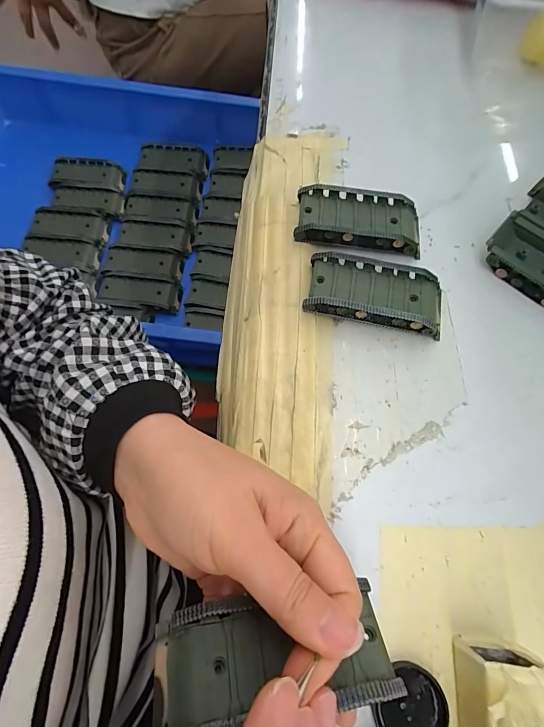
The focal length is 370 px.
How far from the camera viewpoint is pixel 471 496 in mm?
221

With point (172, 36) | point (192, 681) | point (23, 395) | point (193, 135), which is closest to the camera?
point (192, 681)

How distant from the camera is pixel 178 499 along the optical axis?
0.486 feet

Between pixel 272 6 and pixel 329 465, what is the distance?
52.7 centimetres

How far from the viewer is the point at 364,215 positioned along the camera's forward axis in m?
0.28

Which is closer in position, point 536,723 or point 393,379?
point 536,723

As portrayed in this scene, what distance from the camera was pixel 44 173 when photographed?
58.2cm

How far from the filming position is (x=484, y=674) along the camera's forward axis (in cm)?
16.6

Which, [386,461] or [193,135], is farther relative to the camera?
[193,135]

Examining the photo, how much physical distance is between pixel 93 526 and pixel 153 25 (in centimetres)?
76.0

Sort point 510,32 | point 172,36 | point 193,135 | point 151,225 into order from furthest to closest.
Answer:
point 172,36 > point 193,135 > point 151,225 > point 510,32

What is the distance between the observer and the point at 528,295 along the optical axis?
270 mm

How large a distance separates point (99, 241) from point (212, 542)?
1.506 feet

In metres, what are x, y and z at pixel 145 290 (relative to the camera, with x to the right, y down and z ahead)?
(-0.158, -0.091, 0.461)

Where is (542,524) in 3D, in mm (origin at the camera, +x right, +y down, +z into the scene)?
(159, 95, 215)

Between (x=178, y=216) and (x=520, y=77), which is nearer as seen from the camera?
(x=520, y=77)

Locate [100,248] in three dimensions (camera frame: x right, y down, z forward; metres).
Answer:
(-0.226, -0.151, 0.485)

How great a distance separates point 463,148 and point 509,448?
1.277 ft

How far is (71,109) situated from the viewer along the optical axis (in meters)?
0.52

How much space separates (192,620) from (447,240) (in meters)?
0.30

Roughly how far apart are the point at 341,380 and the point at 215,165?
0.44 meters

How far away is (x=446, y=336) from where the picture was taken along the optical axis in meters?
0.26

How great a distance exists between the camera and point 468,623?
198mm
